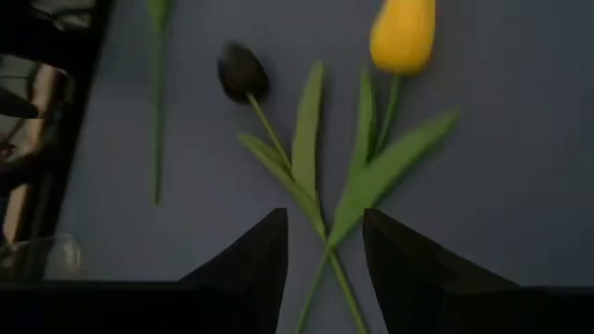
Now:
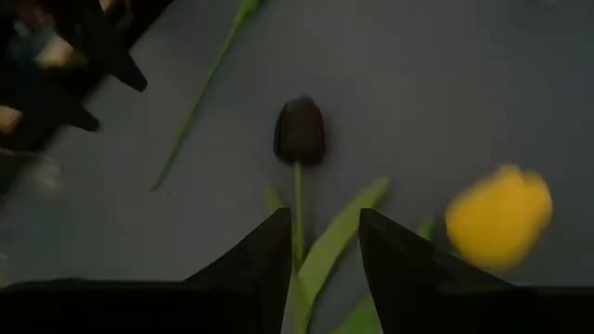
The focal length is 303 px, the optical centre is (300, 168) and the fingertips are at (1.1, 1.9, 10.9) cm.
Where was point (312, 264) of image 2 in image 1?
[299, 165]
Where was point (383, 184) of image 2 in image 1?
[320, 67]
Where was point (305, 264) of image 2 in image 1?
[294, 166]
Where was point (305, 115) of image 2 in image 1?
[236, 54]
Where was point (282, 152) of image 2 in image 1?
[233, 91]
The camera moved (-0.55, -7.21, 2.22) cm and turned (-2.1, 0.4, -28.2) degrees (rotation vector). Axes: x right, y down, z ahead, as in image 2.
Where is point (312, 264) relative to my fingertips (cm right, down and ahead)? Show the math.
In image 1: (299, 165)
Lens distortion: small
With the camera's turn undone = (299, 165) rotated by (2.1, -0.4, 28.2) degrees = (301, 154)
Parallax in y = 154 - 264 = -110 px
Pixels from centre = 154 - 168 = -14 px
Depth = (focal length · move down - pixels from centre · move ahead) / parallax = (303 · (-7.21) - (-14) · 2.22) / (-110) = (-2184.63 - (-31.08)) / (-110) = -2153.55 / (-110) = 19.6 cm
Right of the camera = (x - centre x) · depth / focal length = (312 - 300) · 19.6 / 303 = 0.8 cm
Down from the camera = (y - centre y) · depth / focal length = (264 - 168) · 19.6 / 303 = 6.2 cm
From the fingertips = (right, down, depth) - fingertips = (0.8, 6.2, 19.6) - (1.1, 1.9, 10.9) = (-0.3, 4.3, 8.7) cm
Would closing now pinch that exact spot? no
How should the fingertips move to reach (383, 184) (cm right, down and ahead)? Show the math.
In image 1: (320, 67)
Lens distortion: small
With the camera's turn undone = (320, 67) rotated by (2.1, -0.4, 28.2) degrees = (367, 76)
Parallax in y = 76 - 184 = -108 px
Pixels from centre = 76 - 168 = -92 px
Depth = (focal length · move down - pixels from centre · move ahead) / parallax = (303 · (-7.21) - (-92) · 2.22) / (-108) = (-2184.63 - (-204.24)) / (-108) = -1980.39 / (-108) = 18.3 cm
Right of the camera = (x - centre x) · depth / focal length = (383 - 300) · 18.3 / 303 = 5.0 cm
Down from the camera = (y - centre y) · depth / focal length = (184 - 168) · 18.3 / 303 = 1.0 cm
From the fingertips = (right, down, depth) - fingertips = (5.0, 1.0, 18.3) - (1.1, 1.9, 10.9) = (3.9, -0.9, 7.4) cm
Would closing now pinch that exact spot? no
